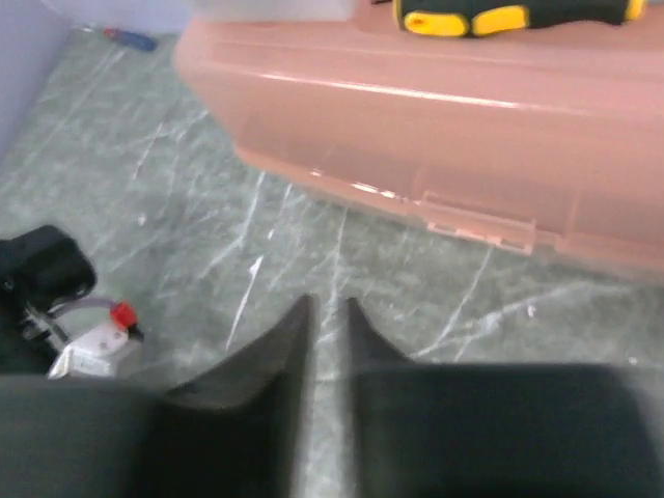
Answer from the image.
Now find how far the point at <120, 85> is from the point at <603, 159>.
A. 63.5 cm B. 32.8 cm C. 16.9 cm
A
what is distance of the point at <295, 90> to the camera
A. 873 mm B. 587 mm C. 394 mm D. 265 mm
D
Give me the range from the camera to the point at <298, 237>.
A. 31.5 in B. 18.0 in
B
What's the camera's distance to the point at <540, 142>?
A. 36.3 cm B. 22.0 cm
B
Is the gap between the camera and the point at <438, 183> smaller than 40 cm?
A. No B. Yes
B
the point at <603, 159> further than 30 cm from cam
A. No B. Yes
A
